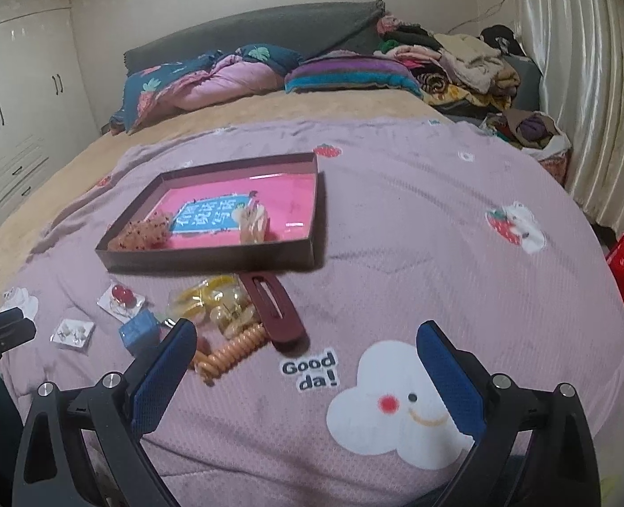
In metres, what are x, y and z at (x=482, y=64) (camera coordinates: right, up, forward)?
(1.037, 1.131, 1.102)

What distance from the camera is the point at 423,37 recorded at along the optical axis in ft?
4.174

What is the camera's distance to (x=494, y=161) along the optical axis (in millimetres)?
418

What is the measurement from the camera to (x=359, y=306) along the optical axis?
24.1 cm

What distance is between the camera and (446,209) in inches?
12.97

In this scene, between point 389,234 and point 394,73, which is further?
point 394,73

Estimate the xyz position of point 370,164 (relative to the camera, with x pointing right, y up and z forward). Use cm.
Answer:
(10.0, 15.0, 43.9)

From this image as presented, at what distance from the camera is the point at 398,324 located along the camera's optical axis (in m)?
0.224

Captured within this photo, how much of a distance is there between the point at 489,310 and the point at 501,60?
75.19 inches

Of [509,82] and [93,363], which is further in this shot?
[509,82]

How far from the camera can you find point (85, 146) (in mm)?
1882

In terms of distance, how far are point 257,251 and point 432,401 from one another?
0.696ft

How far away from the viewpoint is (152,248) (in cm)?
32.8

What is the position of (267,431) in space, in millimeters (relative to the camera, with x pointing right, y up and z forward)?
(-32, -132, 170)

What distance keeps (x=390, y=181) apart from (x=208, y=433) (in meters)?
0.388

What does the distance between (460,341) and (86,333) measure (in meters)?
0.391

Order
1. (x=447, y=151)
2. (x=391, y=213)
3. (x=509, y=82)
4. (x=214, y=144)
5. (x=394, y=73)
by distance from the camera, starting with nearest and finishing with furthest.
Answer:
(x=391, y=213) < (x=447, y=151) < (x=214, y=144) < (x=394, y=73) < (x=509, y=82)

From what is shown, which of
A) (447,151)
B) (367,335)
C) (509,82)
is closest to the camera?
(367,335)

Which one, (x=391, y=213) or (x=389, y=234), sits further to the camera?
(x=391, y=213)

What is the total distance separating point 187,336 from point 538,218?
425 mm

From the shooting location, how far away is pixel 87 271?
1.013ft

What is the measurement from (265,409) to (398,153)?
46.3 centimetres

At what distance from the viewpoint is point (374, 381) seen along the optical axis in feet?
0.629
